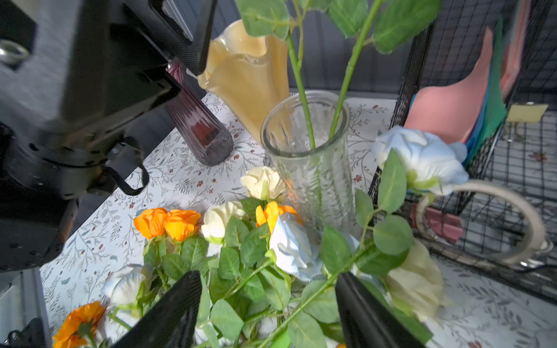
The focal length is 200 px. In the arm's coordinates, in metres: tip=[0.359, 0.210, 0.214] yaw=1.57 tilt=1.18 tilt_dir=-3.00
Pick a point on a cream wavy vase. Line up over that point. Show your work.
Cream wavy vase: pixel (244, 75)
Spot straight below the gripper: (322, 317)
Error right in the picture: about -0.027 m
Error up in the picture: about 0.192 m
Picture right, in the arm's axes = (cos(yaw), sin(yaw)) = (cos(1.57), sin(1.57)) = (0.001, 1.000)
Picture up, in the arm's axes = (-sin(yaw), cos(yaw)) = (-1.000, 0.001)
Move = error right * picture right + error up * picture up = -0.027 * (0.001, 1.000) + 0.192 * (-1.000, 0.001) = (-0.192, -0.027) m
New position = tip + move = (0.359, 0.210) + (-0.192, -0.027) = (0.167, 0.183) m
Length of the move = sqrt((-0.192)^2 + (-0.027)^2) = 0.194 m
Lined up to begin with (within 0.02 m)? 0.194 >= 0.02, so no
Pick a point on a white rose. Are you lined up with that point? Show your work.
White rose: pixel (434, 158)
Spot straight below the gripper: (322, 317)
Error right in the picture: about 0.136 m
Error up in the picture: about 0.106 m
Picture right, in the arm's axes = (cos(yaw), sin(yaw)) = (cos(1.57), sin(1.57)) = (0.001, 1.000)
Picture up, in the arm's axes = (-sin(yaw), cos(yaw)) = (-1.000, 0.001)
Move = error right * picture right + error up * picture up = 0.136 * (0.001, 1.000) + 0.106 * (-1.000, 0.001) = (-0.106, 0.136) m
New position = tip + move = (0.359, 0.210) + (-0.106, 0.136) = (0.253, 0.346) m
Length of the move = sqrt((-0.106)^2 + 0.136^2) = 0.172 m
Lined up (within 0.02 m)? 0.172 >= 0.02, so no
